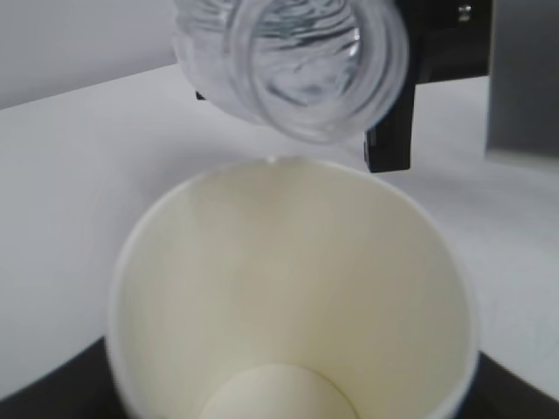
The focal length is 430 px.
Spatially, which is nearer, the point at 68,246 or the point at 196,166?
the point at 68,246

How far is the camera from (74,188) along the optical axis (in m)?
0.27

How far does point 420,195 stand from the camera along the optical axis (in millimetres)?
293

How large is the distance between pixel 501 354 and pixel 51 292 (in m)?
0.21

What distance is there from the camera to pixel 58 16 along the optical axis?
0.36 metres

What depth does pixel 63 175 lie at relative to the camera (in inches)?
11.07

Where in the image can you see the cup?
(293, 288)

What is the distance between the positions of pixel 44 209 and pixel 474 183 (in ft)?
0.93

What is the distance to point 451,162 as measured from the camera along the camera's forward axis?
326mm

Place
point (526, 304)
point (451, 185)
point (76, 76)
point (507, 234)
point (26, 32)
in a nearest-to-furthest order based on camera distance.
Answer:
point (526, 304), point (507, 234), point (451, 185), point (26, 32), point (76, 76)

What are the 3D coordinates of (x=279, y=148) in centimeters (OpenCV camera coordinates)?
(0.0, -3.5, 32.5)

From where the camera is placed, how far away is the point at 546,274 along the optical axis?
24.2cm

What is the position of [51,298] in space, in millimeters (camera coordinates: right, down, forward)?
(-109, 49, 207)

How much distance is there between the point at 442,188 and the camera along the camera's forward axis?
300mm

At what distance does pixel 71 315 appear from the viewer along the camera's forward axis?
0.20 m

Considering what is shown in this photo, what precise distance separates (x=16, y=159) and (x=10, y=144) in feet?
0.07

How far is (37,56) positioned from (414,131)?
32.1cm

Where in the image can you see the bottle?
(293, 60)

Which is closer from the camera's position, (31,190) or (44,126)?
(31,190)
